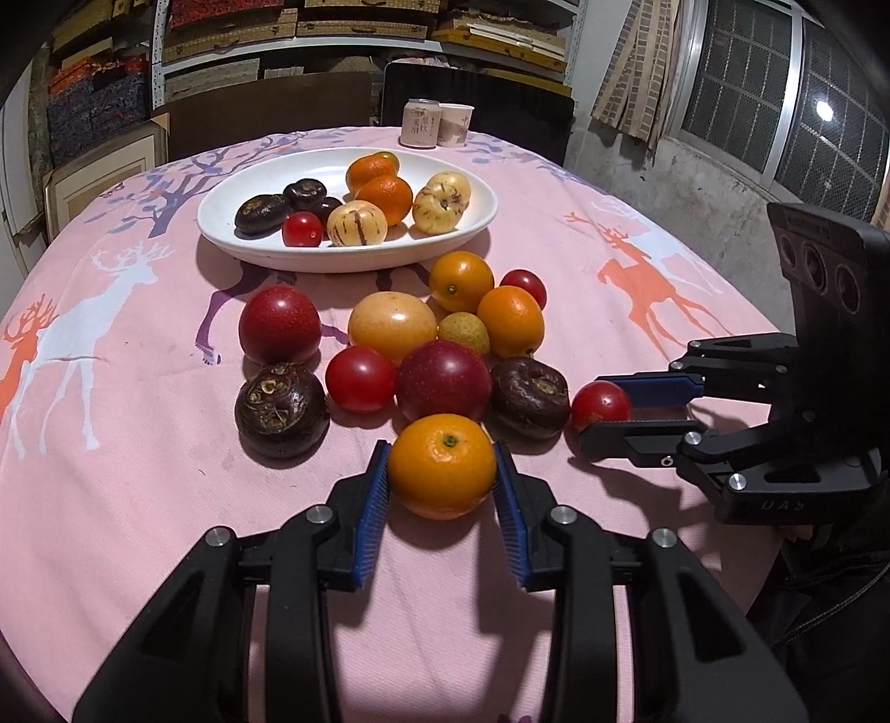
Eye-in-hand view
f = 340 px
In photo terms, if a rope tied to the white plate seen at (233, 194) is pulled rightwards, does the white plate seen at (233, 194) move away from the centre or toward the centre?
toward the centre
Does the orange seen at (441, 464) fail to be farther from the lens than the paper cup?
yes
